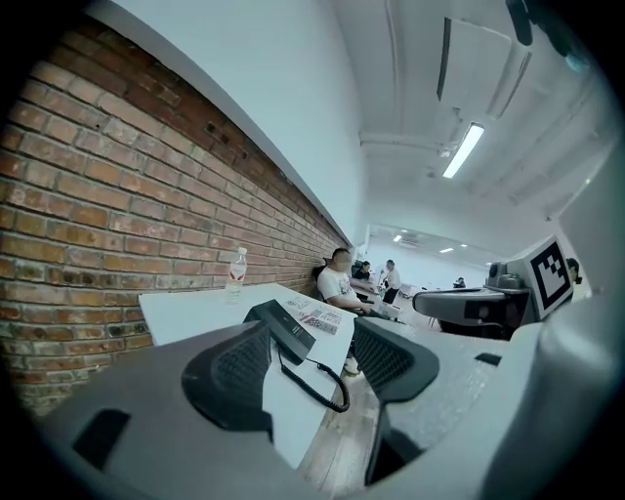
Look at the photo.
Q1. Point to the telephone, then give the depth in meters.
A1. column 284, row 330, 0.367 m

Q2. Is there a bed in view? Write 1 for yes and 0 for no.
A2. 0

